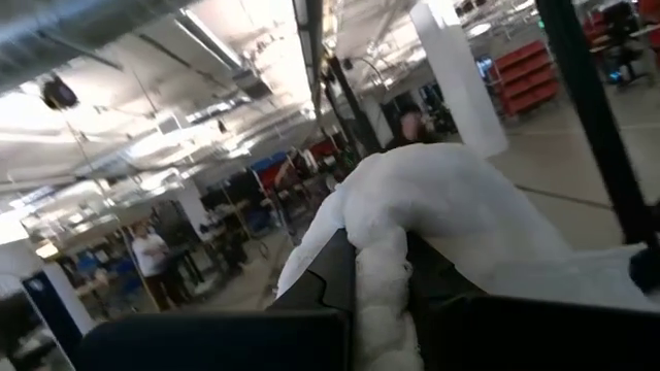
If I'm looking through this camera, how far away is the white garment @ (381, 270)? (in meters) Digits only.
0.08

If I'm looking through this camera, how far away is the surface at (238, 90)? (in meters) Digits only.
5.32

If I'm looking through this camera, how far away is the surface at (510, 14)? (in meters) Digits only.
5.22

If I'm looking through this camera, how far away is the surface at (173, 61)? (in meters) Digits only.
4.33

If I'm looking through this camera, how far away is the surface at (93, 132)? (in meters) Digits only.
4.82

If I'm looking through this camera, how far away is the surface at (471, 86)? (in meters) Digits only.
4.47

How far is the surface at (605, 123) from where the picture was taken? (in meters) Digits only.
0.48

